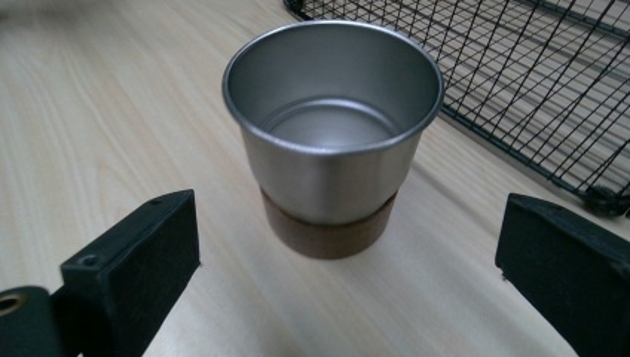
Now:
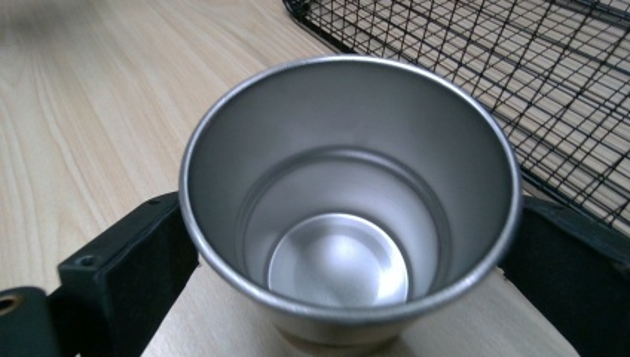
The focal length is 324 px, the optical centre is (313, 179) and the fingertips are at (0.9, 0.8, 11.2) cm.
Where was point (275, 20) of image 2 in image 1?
[273, 12]
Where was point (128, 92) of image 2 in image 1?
[147, 68]
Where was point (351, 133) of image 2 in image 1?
[337, 83]
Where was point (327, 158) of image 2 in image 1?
[319, 106]
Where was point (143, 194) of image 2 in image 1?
[166, 146]
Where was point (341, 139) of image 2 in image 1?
[329, 88]
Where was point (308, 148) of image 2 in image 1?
[305, 95]
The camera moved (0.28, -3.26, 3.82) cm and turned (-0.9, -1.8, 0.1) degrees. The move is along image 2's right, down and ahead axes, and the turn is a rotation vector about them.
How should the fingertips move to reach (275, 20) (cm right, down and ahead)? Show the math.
In image 1: (273, 12)
Lens distortion: small
Corrected for the turn = (273, 12) rotated by (0.9, 1.8, -0.1) degrees = (283, 6)
Parallax in y = 6 - 20 = -14 px
Pixels from centre = 6 - 179 = -173 px
Depth = (focal length * move down - pixels from centre * move ahead) / parallax = (324 * (-3.26) - (-173) * 3.82) / (-14) = (-1056.24 - (-660.86)) / (-14) = -395.38 / (-14) = 28.2 cm
Right of the camera = (x - centre x) * depth / focal length = (275 - 313) * 28.2 / 324 = -3.3 cm
Down from the camera = (y - centre y) * depth / focal length = (20 - 179) * 28.2 / 324 = -13.8 cm
From the fingertips = (right, down, depth) - fingertips = (-3.3, -13.8, 28.2) - (0.9, 0.8, 11.2) = (-4.2, -14.6, 17.0) cm
Would the fingertips close on that exact spot? no
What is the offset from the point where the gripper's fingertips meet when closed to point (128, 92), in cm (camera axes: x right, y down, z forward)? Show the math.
In image 1: (147, 68)
Lens distortion: small
Corrected for the turn = (147, 68) rotated by (0.9, 1.8, -0.1) degrees = (159, 64)
Parallax in x = 159 - 128 = 31 px
Pixels from centre = 159 - 313 = -154 px
Depth = (focal length * move right - pixels from centre * move ahead) / parallax = (324 * 0.28 - (-154) * 3.82) / 31 = (90.72 - (-588.28)) / 31 = 679 / 31 = 21.9 cm
Right of the camera ~ -12.7 cm
Down from the camera ~ -5.9 cm
From the fingertips = (right, down, depth) - fingertips = (-12.7, -5.9, 21.9) - (0.9, 0.8, 11.2) = (-13.6, -6.7, 10.7) cm
Would the fingertips close on that exact spot? no
